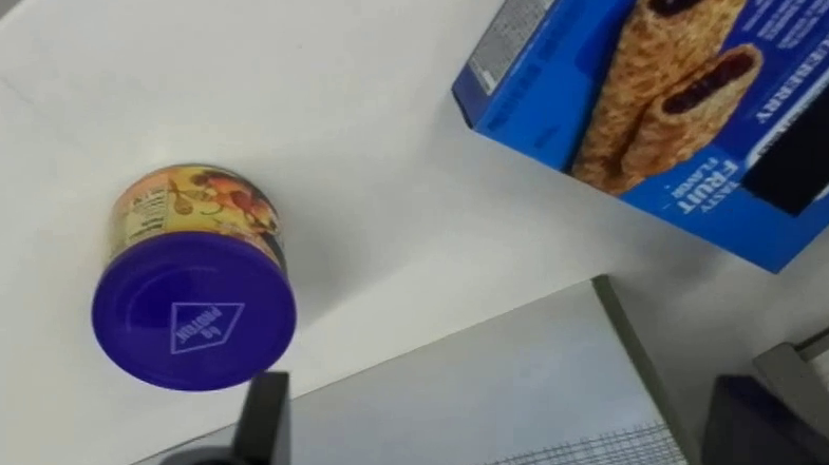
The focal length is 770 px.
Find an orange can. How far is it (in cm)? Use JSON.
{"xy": [195, 255], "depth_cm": 31.7}
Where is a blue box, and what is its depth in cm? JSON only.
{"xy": [724, 96], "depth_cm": 31.5}
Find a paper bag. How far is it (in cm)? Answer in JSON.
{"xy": [471, 412], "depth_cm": 40.1}
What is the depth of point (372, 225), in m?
0.394
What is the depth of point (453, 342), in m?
0.446
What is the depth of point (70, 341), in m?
0.419
